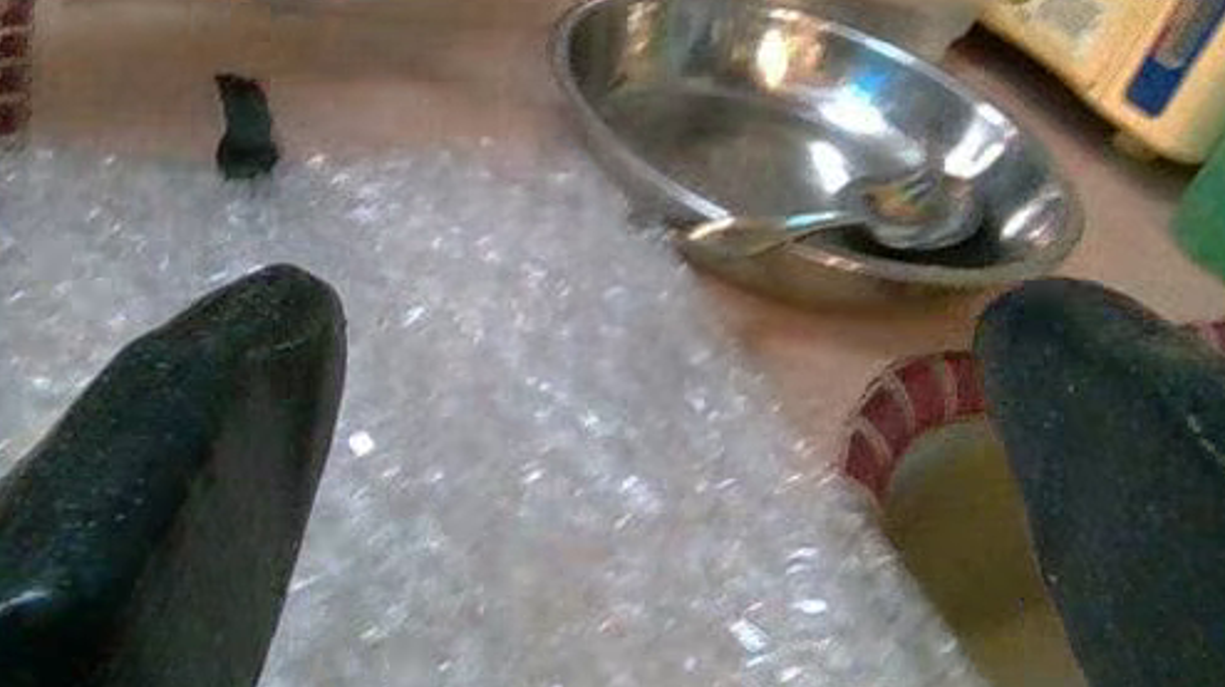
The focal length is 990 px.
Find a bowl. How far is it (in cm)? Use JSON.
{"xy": [814, 145], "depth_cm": 34.4}
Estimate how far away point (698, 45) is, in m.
0.352
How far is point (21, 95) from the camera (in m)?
0.258
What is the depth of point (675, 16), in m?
0.346
